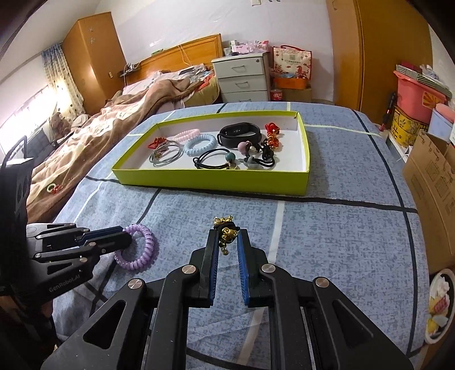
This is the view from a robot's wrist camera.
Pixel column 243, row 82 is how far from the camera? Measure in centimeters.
116.2 centimeters
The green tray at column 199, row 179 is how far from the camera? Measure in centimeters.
19.1 centimeters
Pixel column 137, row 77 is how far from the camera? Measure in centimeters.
171.2 centimeters
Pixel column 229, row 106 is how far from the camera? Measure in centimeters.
38.2 centimeters
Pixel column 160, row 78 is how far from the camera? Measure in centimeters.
142.3 centimeters
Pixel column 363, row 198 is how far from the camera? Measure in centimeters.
14.8 centimeters
